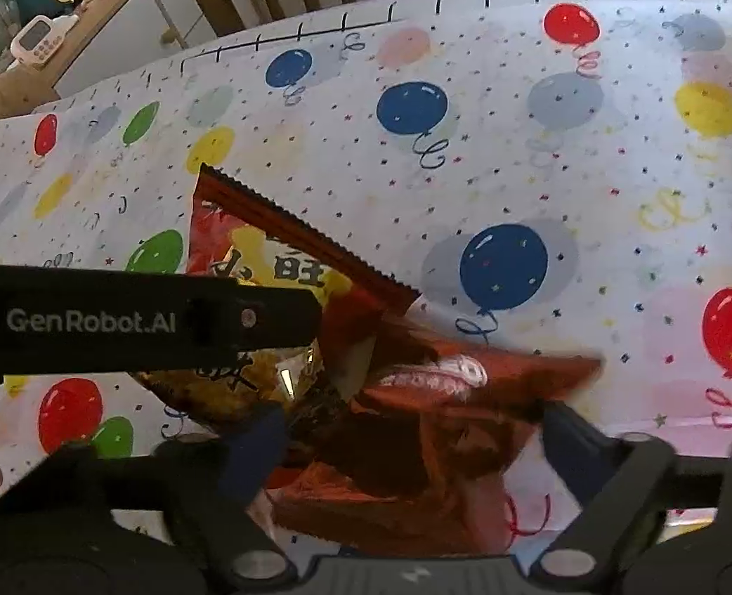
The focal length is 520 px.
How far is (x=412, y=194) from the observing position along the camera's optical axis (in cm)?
26.3

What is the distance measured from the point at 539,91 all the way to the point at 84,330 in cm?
27.3

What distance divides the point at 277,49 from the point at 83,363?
1.208 ft

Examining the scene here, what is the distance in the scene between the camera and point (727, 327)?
17.3cm

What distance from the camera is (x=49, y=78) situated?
529mm

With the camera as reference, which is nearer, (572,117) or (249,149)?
(572,117)

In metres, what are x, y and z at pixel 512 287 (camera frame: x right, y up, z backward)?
(0.062, 0.004, -0.217)

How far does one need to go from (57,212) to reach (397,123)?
0.949ft

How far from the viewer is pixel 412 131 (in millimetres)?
289

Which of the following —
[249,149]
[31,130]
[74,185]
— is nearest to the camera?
[249,149]

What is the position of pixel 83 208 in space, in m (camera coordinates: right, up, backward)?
(-0.222, 0.068, -0.365)

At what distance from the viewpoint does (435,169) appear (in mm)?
267

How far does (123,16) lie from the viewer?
2.110 ft

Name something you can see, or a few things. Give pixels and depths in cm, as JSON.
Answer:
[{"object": "brown snack packet", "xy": [421, 448], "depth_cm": 13.8}]

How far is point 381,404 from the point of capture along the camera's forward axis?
148mm

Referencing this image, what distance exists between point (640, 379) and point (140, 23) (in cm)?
81.9

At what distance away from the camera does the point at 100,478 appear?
77 millimetres

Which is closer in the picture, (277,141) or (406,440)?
(406,440)
